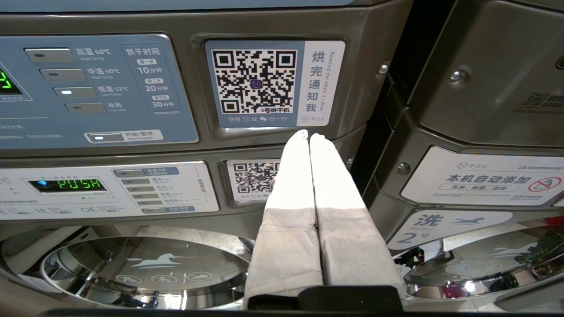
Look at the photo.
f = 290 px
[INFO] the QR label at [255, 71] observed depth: 22.9 cm
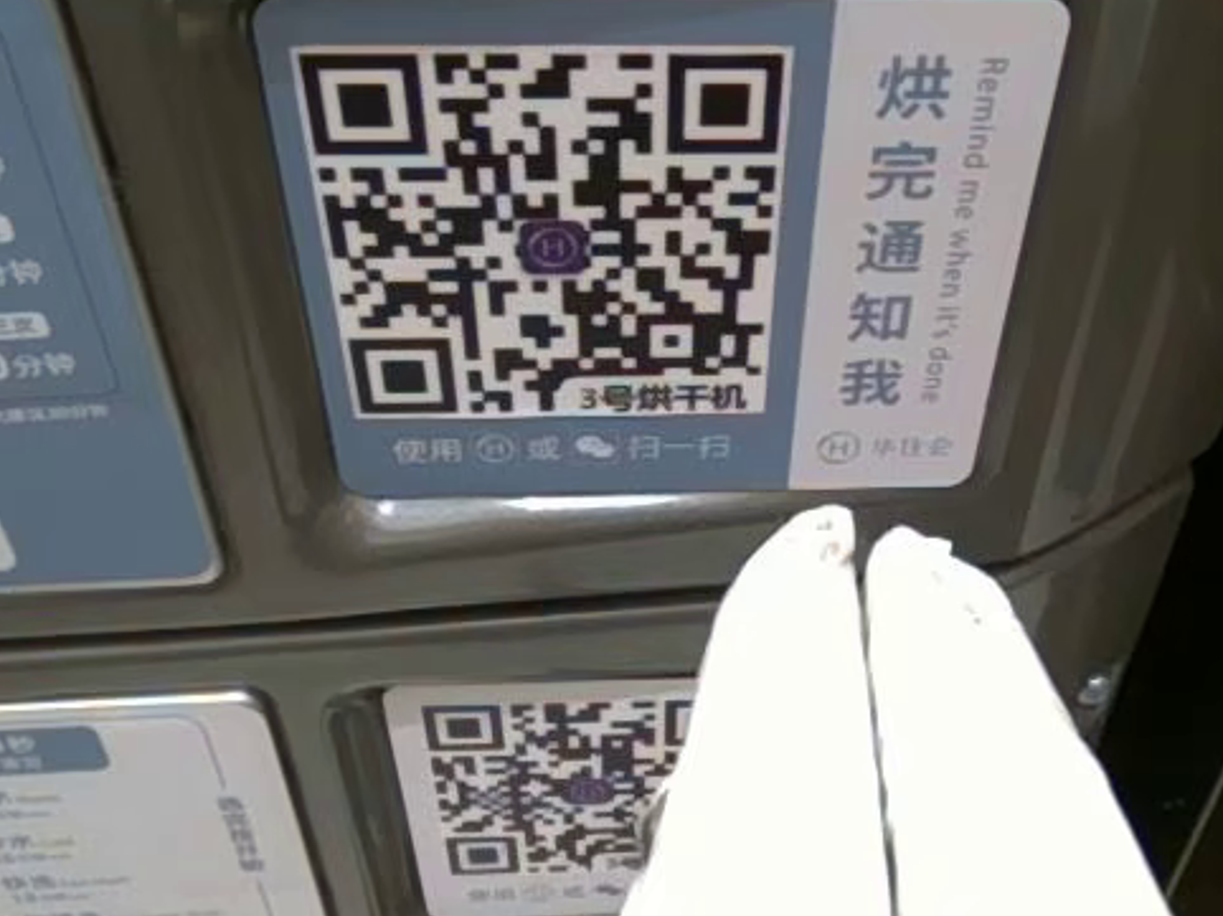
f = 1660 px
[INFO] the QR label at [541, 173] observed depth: 22.6 cm
